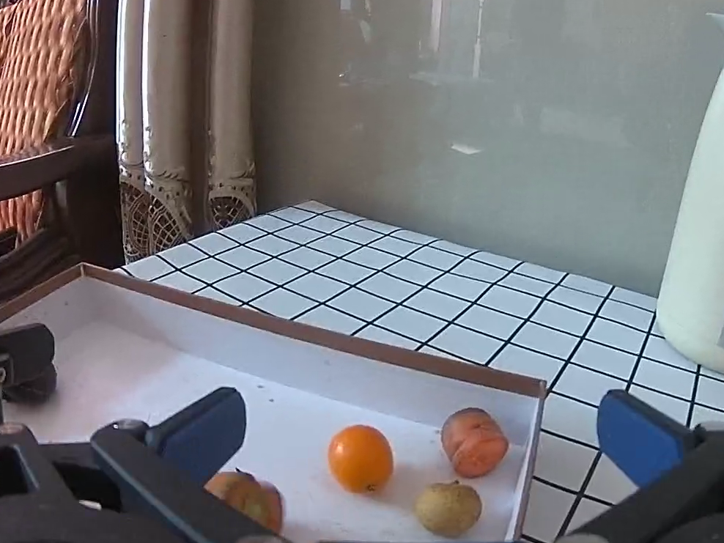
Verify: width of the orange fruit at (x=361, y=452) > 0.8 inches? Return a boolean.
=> true
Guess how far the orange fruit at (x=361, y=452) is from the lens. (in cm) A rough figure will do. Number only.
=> 24
